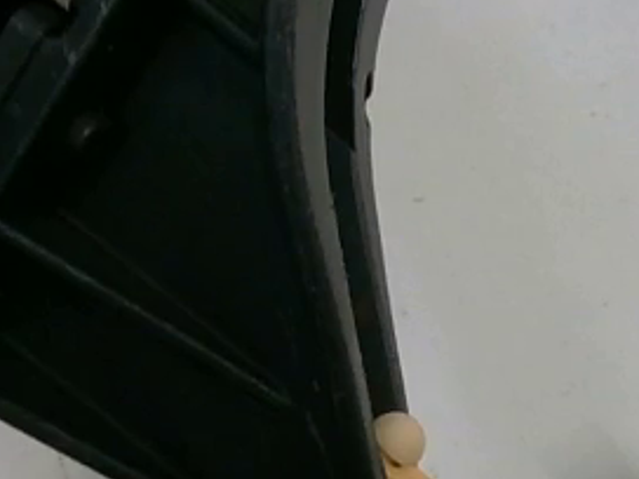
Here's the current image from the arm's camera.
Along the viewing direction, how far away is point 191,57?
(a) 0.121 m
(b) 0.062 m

a

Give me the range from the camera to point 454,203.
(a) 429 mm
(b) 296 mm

a

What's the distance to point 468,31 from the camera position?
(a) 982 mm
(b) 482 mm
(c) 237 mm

b

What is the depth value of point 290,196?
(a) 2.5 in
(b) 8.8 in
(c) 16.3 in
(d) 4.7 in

d

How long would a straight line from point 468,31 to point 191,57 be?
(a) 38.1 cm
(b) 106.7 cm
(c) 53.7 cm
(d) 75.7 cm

a

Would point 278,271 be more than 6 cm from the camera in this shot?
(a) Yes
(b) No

a

